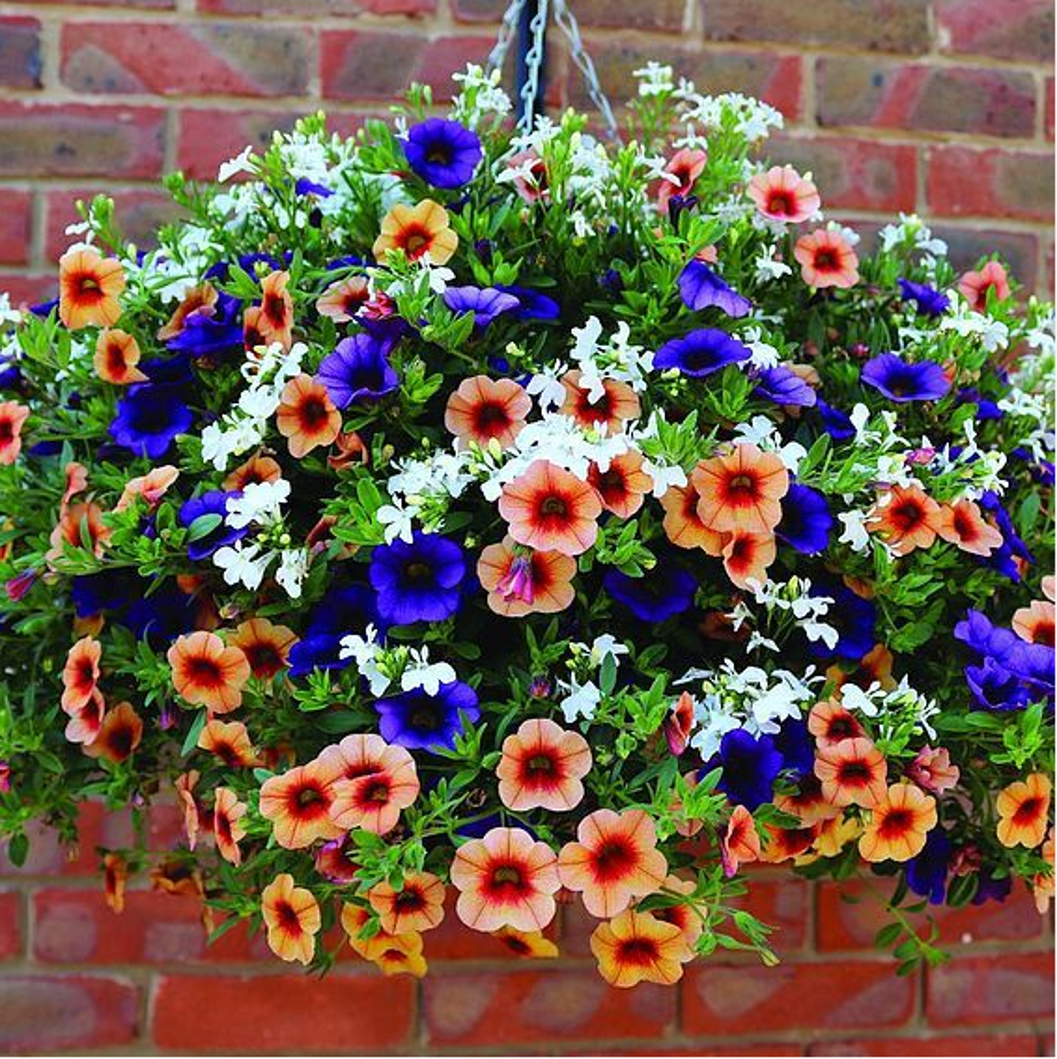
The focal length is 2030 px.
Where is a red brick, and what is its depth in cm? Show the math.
Location: (282, 1013)
Edge pixels: (154, 1015), (413, 1013)
Apparent span = √((413 - 154)² + (1015 - 1013)²) = 259 px
Actual span ≈ 21.5 cm
Distance from the camera = focal length × actual span / apparent span = 2030 × 21.5 / 259 = 168.5 cm
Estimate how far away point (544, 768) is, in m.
1.15
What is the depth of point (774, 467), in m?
1.18
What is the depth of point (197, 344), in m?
1.27
